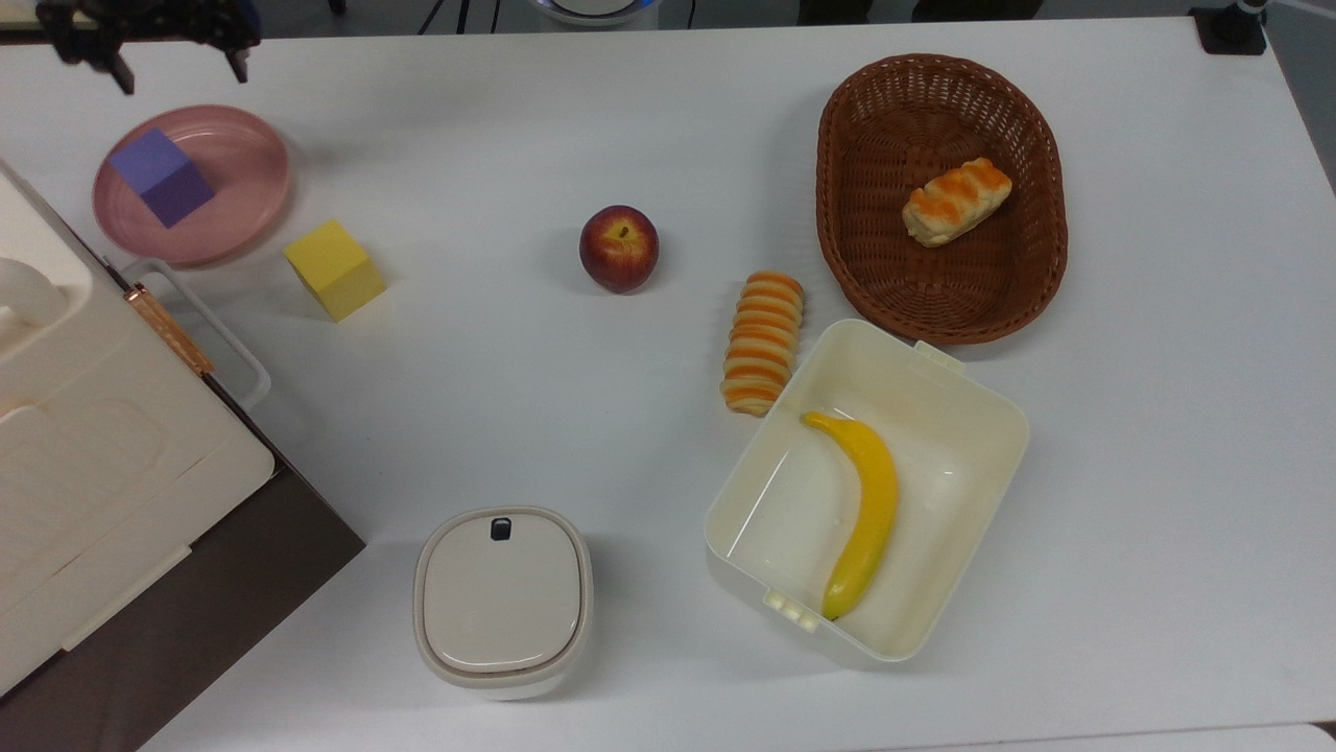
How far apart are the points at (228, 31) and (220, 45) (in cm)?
1.4
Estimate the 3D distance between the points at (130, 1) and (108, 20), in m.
0.060
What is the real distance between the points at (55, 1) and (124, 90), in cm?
9.4
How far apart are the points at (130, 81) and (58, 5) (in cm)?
9.4
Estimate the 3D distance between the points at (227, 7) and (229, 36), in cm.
4.2
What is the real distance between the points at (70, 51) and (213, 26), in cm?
10.7
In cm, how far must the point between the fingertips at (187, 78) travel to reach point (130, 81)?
4.3
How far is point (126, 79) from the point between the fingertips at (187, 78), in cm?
4.5
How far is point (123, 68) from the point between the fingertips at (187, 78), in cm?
4.6
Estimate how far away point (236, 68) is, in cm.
76.7
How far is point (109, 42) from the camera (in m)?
0.710
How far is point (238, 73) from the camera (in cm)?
77.5
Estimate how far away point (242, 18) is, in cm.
71.8
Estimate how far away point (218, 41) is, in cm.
73.6
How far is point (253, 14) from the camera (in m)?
0.742
